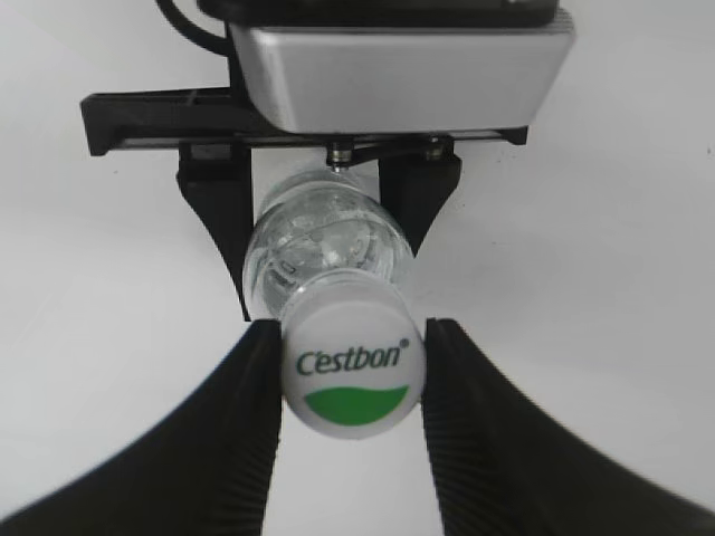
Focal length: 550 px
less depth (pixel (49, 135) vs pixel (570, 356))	Pixel (49, 135).
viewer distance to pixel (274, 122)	12 centimeters.
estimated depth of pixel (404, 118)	12 centimeters.
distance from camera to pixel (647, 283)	31 centimeters.
